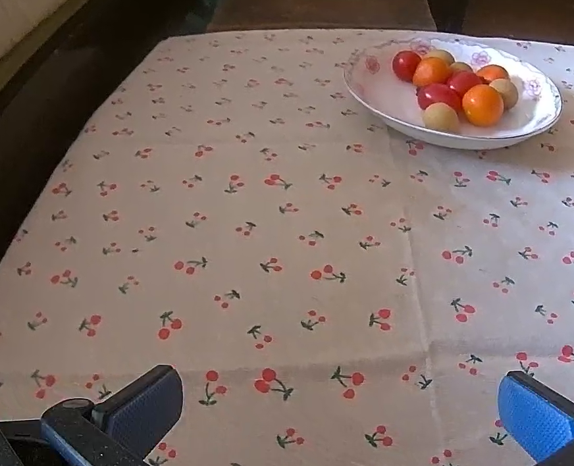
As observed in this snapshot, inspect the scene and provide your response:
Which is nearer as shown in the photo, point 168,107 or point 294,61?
point 168,107

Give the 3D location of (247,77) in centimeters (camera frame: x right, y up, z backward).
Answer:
(-4.0, 15.2, -46.6)

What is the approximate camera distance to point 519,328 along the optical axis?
24.7cm

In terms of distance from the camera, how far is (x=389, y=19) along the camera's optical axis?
0.557m

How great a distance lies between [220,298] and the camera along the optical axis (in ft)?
0.901

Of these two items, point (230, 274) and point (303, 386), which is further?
point (230, 274)

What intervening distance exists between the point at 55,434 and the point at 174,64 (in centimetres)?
47.7

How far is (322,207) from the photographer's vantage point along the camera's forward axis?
325 mm

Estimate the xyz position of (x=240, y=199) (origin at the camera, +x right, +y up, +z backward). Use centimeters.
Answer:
(-3.2, 2.3, -33.3)

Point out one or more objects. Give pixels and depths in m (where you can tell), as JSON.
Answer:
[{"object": "table", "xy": [345, 245], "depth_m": 0.300}, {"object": "white floral bowl", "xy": [391, 106]}]

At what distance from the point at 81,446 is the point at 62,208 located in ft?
0.945

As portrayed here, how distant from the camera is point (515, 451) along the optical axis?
0.198 m

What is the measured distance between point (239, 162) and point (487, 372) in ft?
0.739

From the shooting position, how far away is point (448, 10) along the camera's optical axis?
3.430ft

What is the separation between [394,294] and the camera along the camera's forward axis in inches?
10.67

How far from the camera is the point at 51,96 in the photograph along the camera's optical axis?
401 mm

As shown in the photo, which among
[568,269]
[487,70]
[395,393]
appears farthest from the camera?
[487,70]

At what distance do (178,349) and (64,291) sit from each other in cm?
8.8
